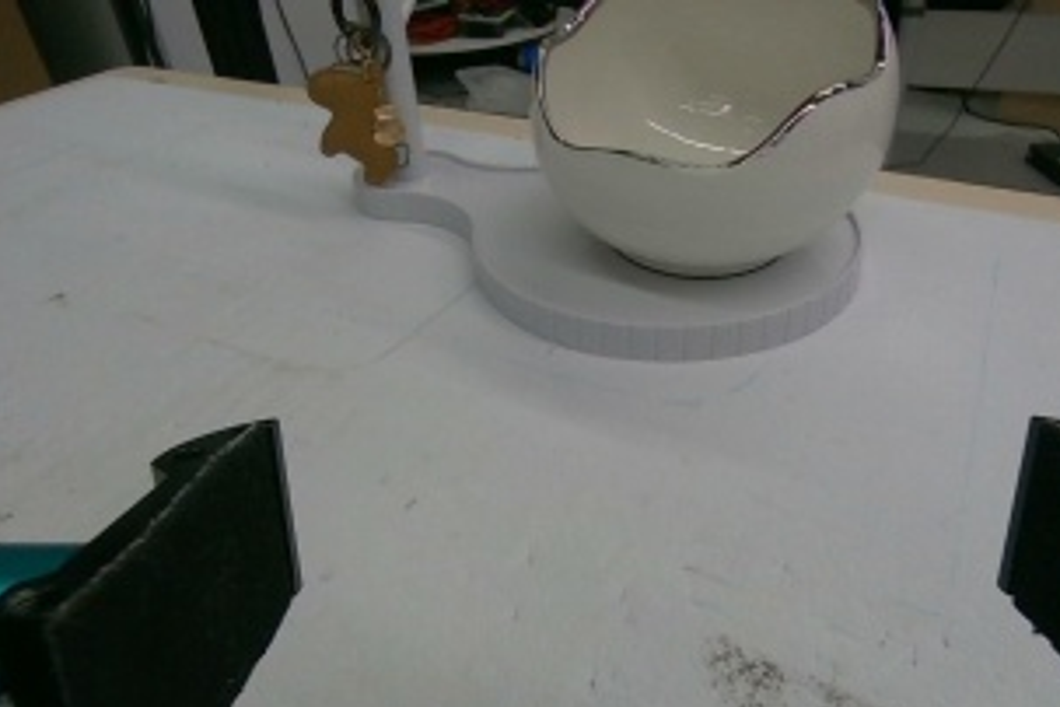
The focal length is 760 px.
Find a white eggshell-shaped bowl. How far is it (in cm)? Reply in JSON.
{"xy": [711, 110], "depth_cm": 32.7}
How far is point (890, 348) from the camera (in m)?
0.28
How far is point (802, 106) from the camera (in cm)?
23.3
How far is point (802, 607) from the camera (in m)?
0.20
